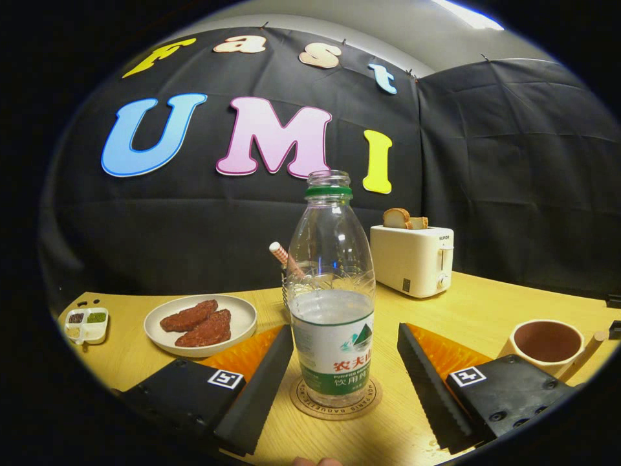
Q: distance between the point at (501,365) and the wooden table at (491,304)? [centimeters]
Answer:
Approximately 38.6cm.
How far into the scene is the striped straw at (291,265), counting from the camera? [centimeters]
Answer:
Approximately 13.1cm.
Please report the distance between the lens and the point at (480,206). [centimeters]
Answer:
Approximately 69.6cm.
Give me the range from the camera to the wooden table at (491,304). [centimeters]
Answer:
Approximately 28.9cm.
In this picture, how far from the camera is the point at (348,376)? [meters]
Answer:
Approximately 0.115m.
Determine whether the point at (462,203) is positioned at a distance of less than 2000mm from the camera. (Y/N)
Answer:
Y.
